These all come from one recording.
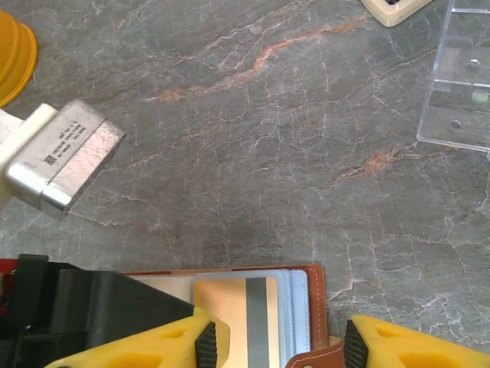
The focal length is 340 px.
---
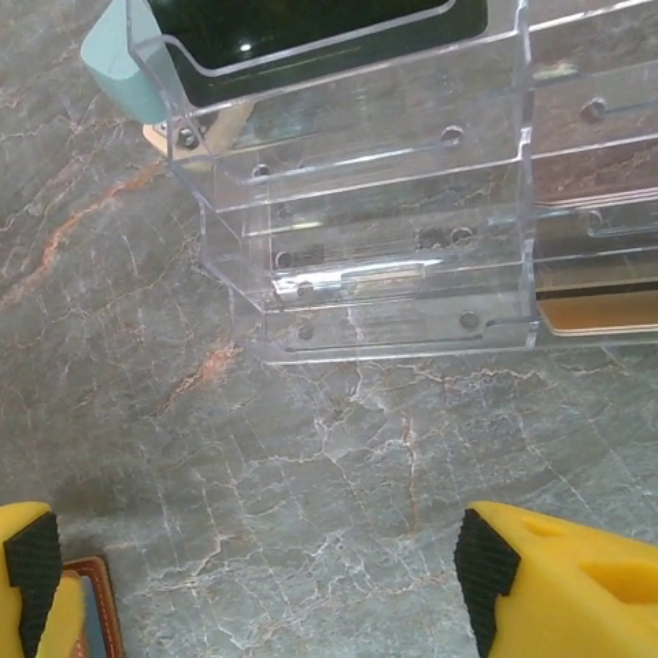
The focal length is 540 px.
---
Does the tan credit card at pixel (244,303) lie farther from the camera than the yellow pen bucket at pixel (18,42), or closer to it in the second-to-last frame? closer
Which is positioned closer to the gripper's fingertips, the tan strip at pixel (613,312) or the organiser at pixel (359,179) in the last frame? organiser
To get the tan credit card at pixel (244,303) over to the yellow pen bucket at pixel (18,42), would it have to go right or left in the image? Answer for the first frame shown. left
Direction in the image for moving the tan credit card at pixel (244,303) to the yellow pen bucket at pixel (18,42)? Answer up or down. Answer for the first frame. up
